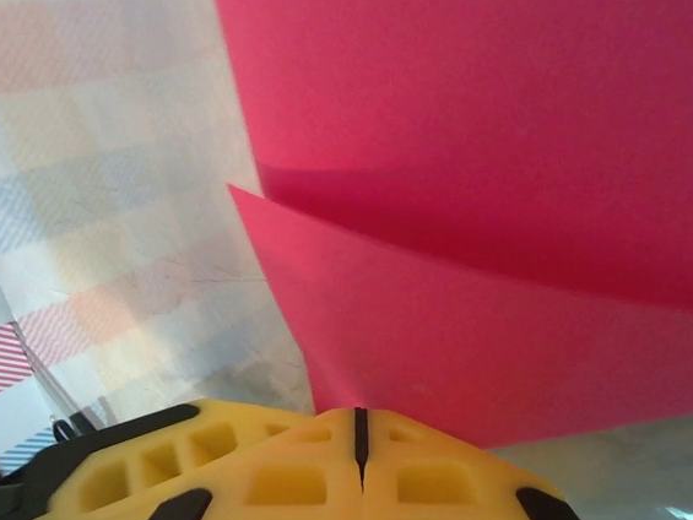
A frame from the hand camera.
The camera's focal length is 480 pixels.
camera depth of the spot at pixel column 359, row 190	3.2 in
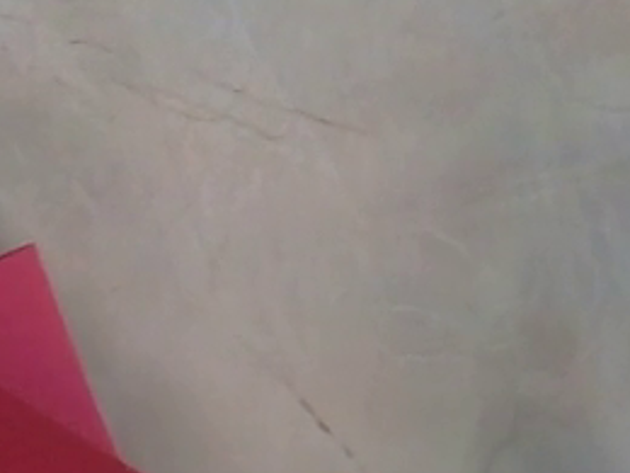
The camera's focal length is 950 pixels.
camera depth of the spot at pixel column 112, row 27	6.1 in
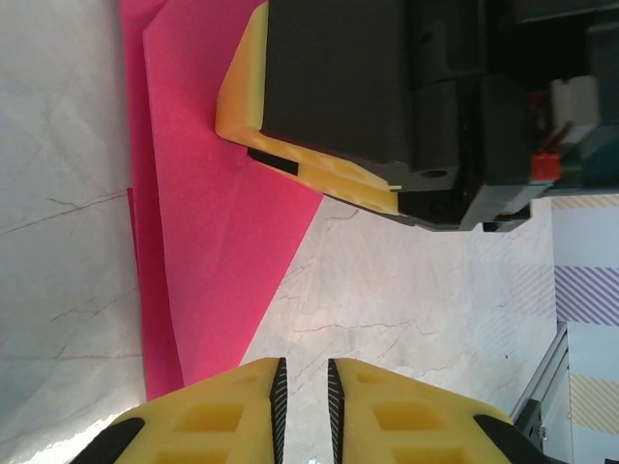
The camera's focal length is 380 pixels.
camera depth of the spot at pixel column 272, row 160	5.5 in
